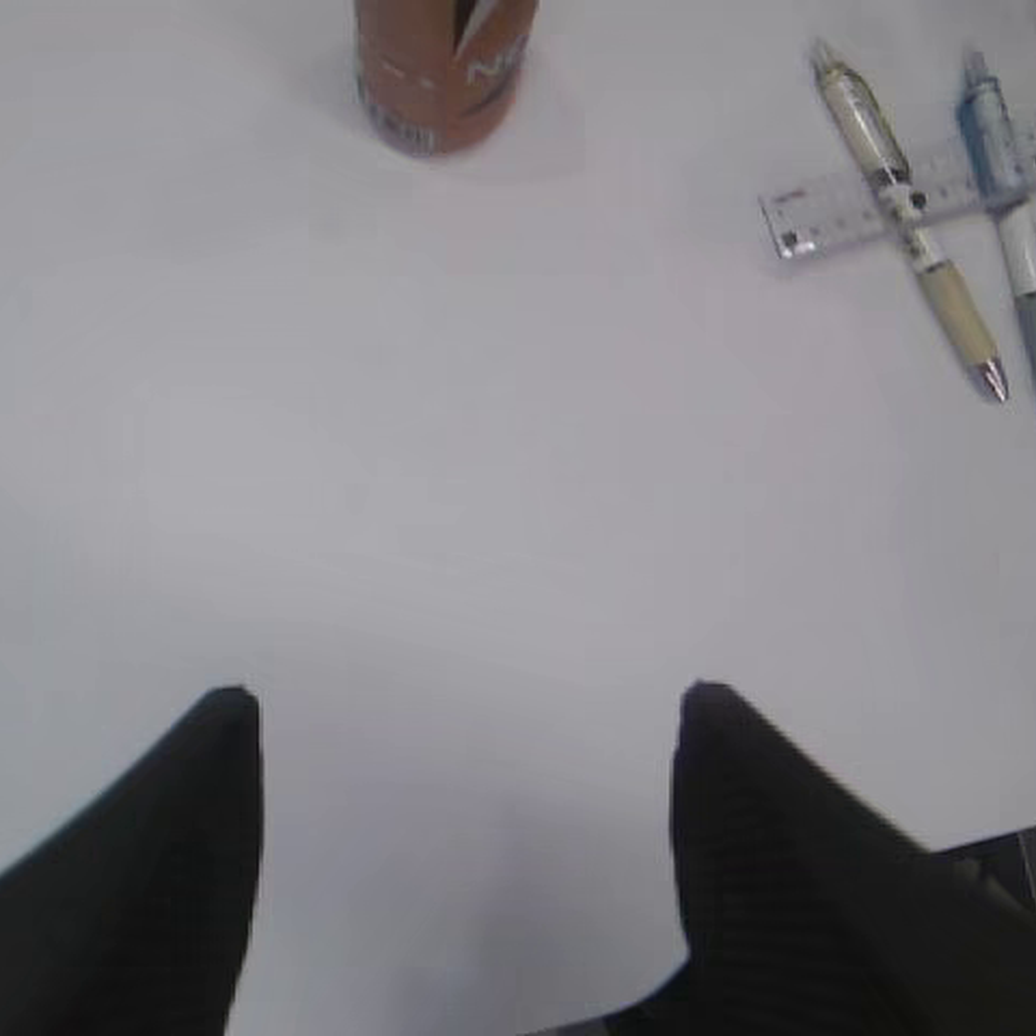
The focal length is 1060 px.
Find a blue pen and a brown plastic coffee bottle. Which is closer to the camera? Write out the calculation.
Blue pen: at (987, 124), depth ≈ 39.2 cm
Brown plastic coffee bottle: at (439, 63), depth ≈ 31.8 cm
Comparison: 31.8 < 39.2
Answer: brown plastic coffee bottle
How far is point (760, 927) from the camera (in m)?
0.091
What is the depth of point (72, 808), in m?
0.350
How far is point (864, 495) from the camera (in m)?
0.379
